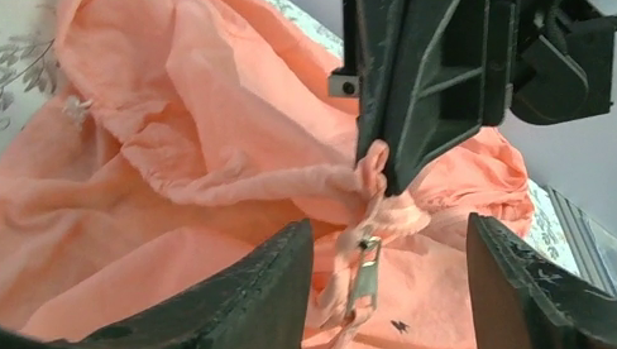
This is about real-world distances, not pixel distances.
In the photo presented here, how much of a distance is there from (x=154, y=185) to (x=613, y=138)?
67.4 cm

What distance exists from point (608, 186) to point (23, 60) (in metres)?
0.76

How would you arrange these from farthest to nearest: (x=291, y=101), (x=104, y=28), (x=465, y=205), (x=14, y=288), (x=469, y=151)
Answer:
(x=469, y=151), (x=465, y=205), (x=291, y=101), (x=104, y=28), (x=14, y=288)

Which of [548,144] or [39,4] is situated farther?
[548,144]

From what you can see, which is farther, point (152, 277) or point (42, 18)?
point (42, 18)

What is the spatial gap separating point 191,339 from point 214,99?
0.24m

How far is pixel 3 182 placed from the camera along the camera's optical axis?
260 mm

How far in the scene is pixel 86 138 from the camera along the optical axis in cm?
31.4

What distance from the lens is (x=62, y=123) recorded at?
12.21 inches

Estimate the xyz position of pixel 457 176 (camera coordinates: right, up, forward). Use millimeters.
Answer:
(158, -2, 562)

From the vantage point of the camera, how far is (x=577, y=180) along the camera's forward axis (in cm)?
77.2

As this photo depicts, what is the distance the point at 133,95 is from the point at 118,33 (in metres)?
0.05

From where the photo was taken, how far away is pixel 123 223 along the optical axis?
288mm

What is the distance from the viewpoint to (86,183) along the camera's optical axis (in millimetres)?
281

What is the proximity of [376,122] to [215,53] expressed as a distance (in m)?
0.19

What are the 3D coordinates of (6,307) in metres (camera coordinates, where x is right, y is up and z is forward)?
(-0.115, -0.051, 0.233)

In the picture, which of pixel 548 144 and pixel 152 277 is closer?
pixel 152 277

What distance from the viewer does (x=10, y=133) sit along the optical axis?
29.7cm

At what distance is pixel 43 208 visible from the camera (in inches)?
10.44

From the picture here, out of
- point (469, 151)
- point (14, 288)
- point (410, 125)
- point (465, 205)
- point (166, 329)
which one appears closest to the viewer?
point (166, 329)

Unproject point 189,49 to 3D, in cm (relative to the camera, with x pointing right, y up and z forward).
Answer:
(-6.8, 7.3, 32.9)

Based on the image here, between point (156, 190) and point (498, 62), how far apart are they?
0.19m

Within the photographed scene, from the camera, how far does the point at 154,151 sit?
0.31 meters
